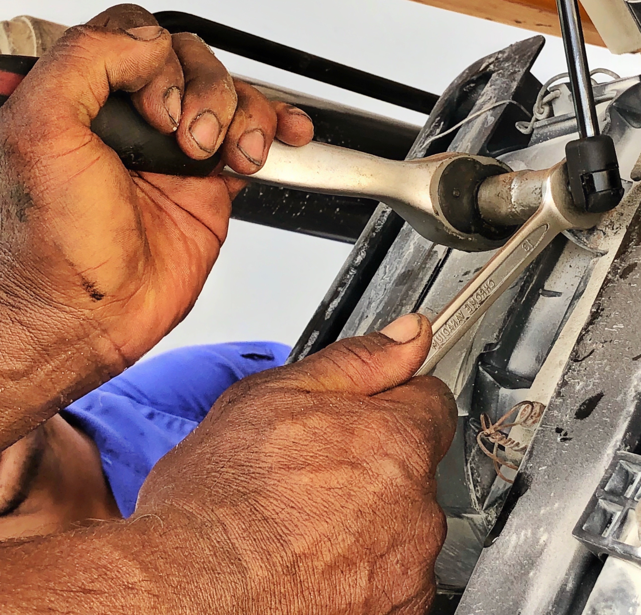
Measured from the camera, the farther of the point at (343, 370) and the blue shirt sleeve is the blue shirt sleeve.
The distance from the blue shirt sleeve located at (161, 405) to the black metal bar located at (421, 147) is 10 in.
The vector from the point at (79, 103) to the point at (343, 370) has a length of 5 in.
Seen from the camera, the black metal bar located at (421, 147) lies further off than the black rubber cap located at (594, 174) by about 5 in.
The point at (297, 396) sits 13 in from the camera.
